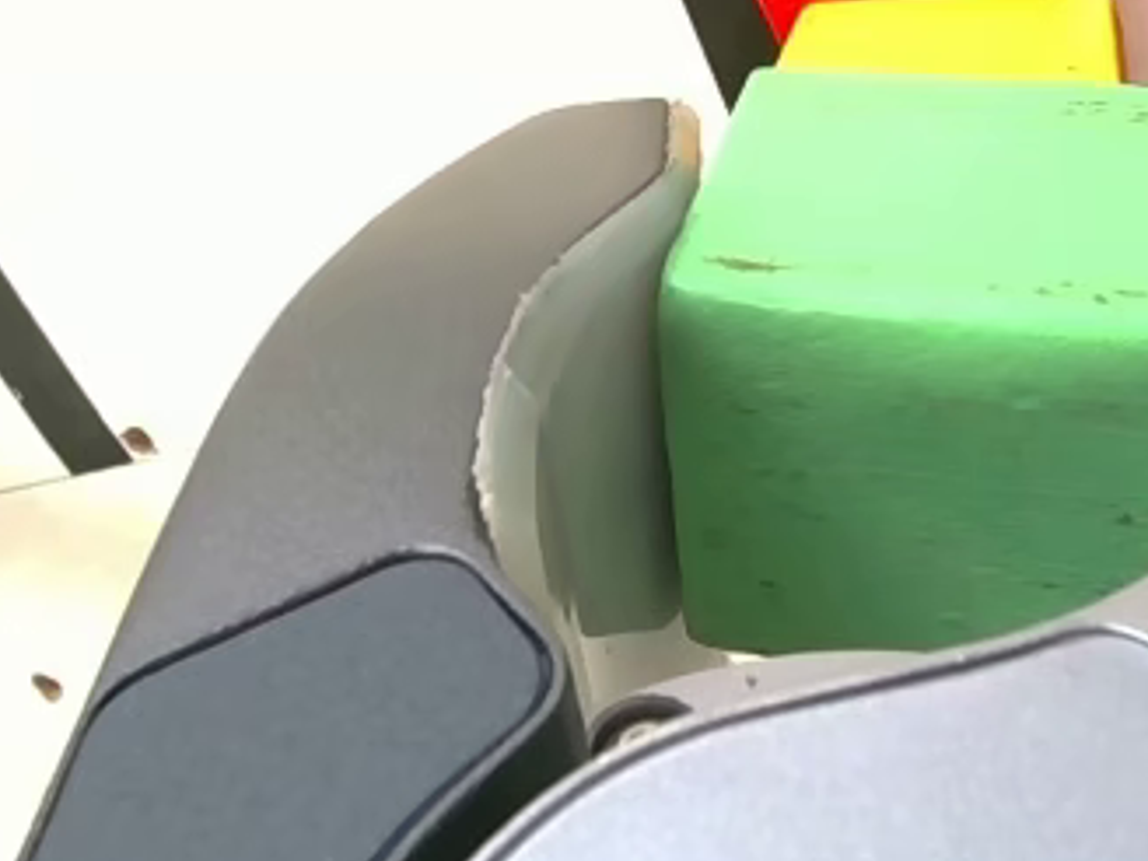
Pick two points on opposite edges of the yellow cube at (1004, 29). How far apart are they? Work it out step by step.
True span ~ 4.0 cm
Edge pixels: (801, 23), (1119, 33)
Apparent span = sqrt((1119 - 801)**2 + (33 - 23)**2) = 318 px
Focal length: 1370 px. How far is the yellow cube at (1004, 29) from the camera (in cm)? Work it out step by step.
Depth = focal length * true span / apparent span = 1370 * 4.0 / 318 = 17.2 cm
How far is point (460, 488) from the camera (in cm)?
7.7
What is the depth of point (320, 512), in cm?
7.7
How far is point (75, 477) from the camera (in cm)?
32.5
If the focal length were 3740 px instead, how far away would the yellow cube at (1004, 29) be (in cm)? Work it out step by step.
Depth = focal length * true span / apparent span = 3740 * 4.0 / 318 = 47.0 cm
